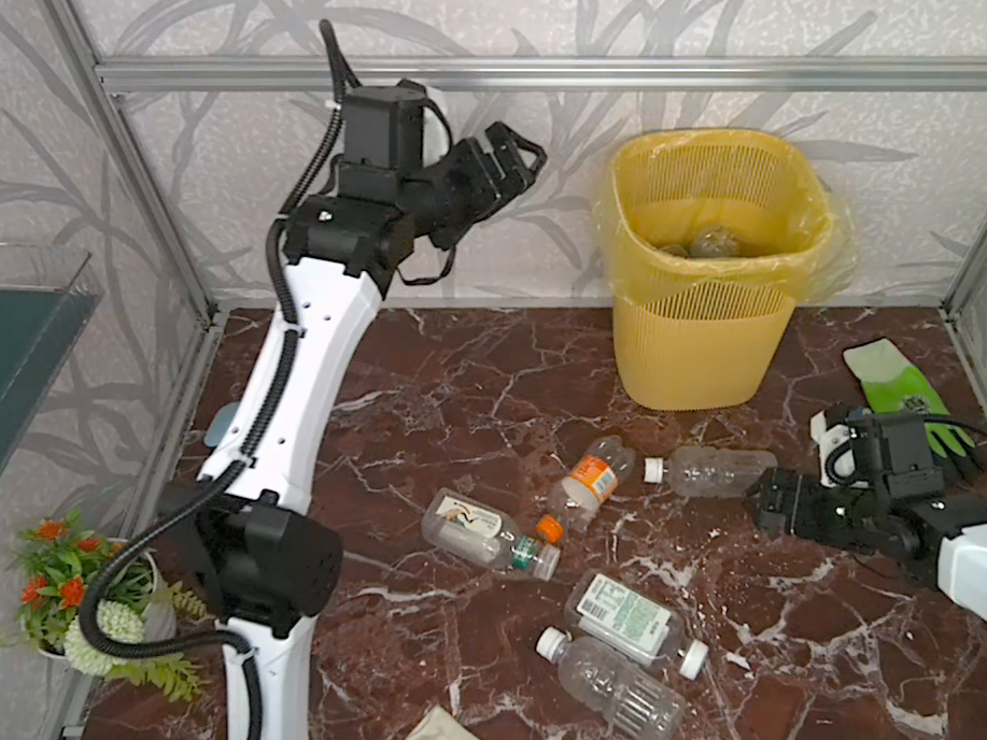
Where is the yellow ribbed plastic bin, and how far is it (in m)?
(715, 233), 1.078 m
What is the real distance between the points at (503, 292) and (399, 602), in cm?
53.4
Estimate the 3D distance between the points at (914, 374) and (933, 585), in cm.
57.3
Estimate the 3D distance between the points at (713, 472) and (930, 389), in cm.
36.2
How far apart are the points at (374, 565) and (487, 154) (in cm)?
51.6
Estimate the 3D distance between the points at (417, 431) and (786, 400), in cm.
52.2
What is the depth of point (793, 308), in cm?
99.4
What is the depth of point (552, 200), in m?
1.146
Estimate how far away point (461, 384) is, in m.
1.146
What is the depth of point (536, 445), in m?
1.076
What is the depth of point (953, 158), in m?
1.098
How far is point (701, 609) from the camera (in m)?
0.926
